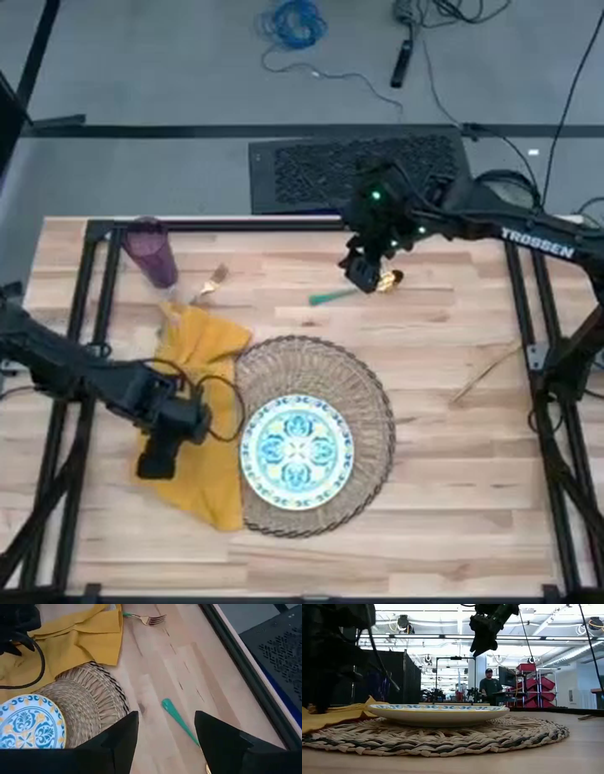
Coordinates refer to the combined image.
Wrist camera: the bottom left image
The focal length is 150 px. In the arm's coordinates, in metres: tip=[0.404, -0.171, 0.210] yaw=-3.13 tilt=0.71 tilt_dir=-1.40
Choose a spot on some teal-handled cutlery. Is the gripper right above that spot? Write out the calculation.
Teal-handled cutlery: pixel (178, 721)
Where the gripper would land: (170, 734)
Offset right in the image ≈ 0.017 m
Offset up in the image ≈ 0.025 m
Image right, in the arm's axes = (cos(yaw), sin(yaw)) = (cos(-3.13), sin(-3.13)) = (-1.000, -0.012)
Image up, in the arm's axes = (-sin(yaw), cos(yaw)) = (0.012, -1.000)
Move = offset right * image right + offset up * image up = 0.017 * (-1.000, -0.012) + 0.025 * (0.012, -1.000) = (-0.017, -0.025) m
New position = tip + move = (0.404, -0.171) + (-0.017, -0.025) = (0.387, -0.196) m
Length of the move = sqrt((-0.017)^2 + (-0.025)^2) = 0.030 m
Lined up (within 0.02 m)? 0.030 >= 0.02, so no
